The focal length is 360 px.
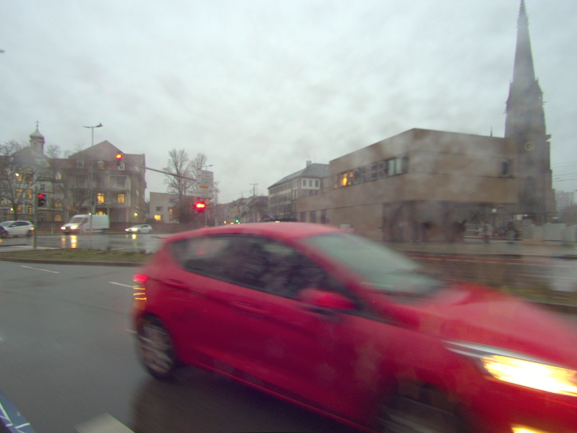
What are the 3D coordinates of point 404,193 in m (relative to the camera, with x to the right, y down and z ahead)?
(7.94, -1.55, 24.87)

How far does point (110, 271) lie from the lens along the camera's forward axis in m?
10.6

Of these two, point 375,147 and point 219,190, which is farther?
point 219,190

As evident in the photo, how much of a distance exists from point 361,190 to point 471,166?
8.27m

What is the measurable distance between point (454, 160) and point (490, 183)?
135 inches

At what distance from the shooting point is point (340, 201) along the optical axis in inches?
1328

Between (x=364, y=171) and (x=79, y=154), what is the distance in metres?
70.4

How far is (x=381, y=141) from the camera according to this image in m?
27.5

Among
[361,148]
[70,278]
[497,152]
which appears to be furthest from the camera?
[361,148]

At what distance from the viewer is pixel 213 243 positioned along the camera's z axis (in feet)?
10.7

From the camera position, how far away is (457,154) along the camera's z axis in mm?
25023

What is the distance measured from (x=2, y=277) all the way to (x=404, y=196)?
868 inches

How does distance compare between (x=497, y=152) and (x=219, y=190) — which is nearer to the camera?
(x=497, y=152)

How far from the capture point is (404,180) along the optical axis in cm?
2484

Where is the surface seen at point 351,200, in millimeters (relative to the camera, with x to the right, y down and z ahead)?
(5495, -1349, 31785)

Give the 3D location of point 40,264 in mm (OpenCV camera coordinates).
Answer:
(-8693, 1635, 12404)

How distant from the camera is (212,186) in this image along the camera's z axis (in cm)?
3251

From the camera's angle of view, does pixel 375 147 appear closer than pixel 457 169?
No

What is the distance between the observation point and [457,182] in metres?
25.0

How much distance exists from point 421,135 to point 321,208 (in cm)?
1522

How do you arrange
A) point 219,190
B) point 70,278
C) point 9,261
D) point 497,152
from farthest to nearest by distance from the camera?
point 219,190 > point 497,152 > point 9,261 > point 70,278

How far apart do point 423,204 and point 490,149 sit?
5.80m

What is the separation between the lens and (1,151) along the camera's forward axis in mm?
71235
